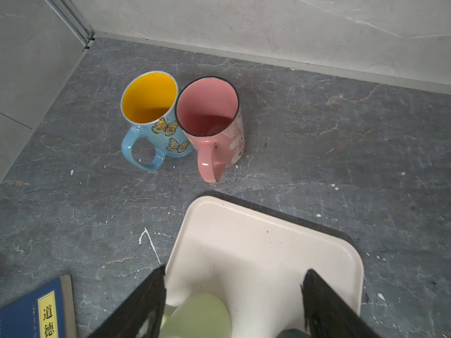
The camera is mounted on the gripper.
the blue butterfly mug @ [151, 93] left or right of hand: left
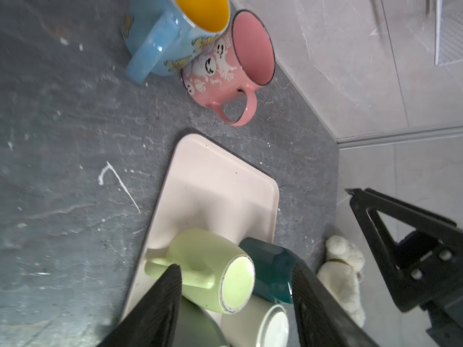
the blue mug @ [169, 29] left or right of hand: left
